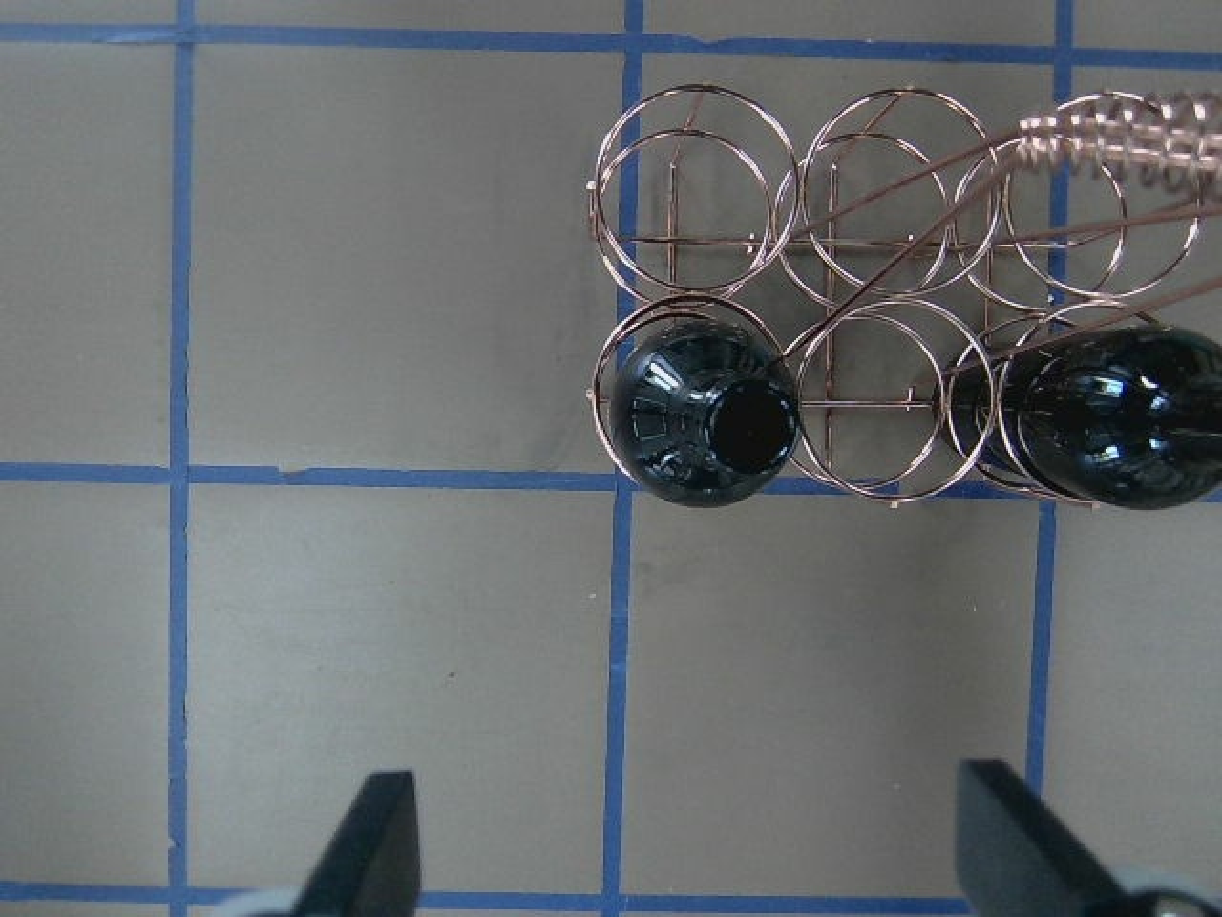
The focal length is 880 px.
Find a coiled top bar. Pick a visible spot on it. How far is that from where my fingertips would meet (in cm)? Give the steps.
Where the fingertips would meet: at (682, 784), depth ≈ 16.0 cm
Coiled top bar: at (1165, 142), depth ≈ 16.3 cm
Forward = object depth − fingertip depth = 16.3 − 16.0 = 0.3 cm
Right of the fingertips ≈ 9.0 cm
Down from the fingertips ≈ -11.8 cm
Distance = √(forward² + right² + down²) = √(0.3² + 9.0² + (-11.8)²) = 14.8 cm
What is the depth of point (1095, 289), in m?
0.481
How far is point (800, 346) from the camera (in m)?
0.450
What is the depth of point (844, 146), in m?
0.481
